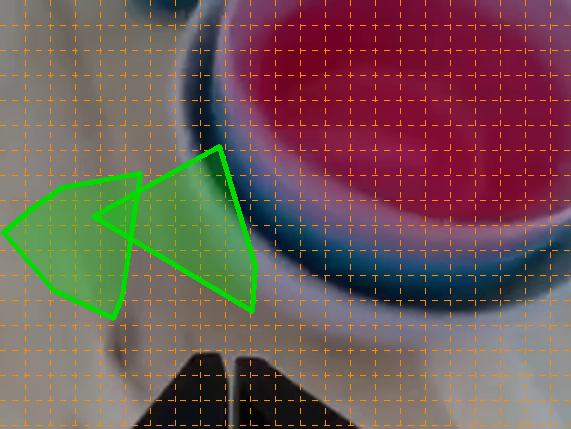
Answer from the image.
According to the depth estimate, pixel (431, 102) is 32.7 cm from the camera.
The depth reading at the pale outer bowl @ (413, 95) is 32.7 cm.
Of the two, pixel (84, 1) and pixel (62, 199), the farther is pixel (84, 1).
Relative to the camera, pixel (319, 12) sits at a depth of 30.7 cm.
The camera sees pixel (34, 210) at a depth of 33.1 cm.
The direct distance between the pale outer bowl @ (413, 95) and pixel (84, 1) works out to 19.2 cm.
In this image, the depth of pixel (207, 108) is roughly 27.6 cm.
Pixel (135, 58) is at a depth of 38.5 cm.
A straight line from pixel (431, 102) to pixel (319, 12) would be 6.3 cm long.
